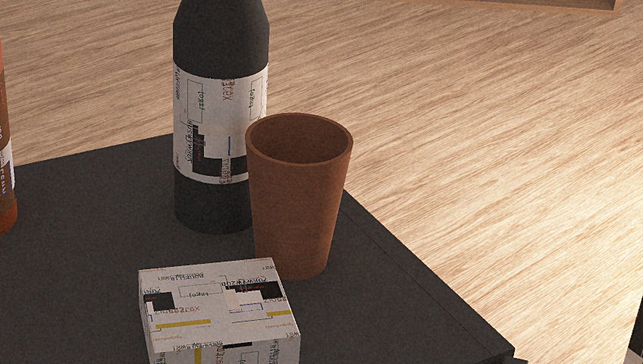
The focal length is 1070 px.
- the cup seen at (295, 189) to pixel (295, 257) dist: 53 mm.
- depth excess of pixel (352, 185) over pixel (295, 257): 1054 mm.
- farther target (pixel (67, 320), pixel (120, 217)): Pixel (120, 217).
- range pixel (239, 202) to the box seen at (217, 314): 122 mm.
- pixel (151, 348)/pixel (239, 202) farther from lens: Pixel (239, 202).
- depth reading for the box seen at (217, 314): 596 mm.
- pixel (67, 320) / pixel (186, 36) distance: 183 mm.
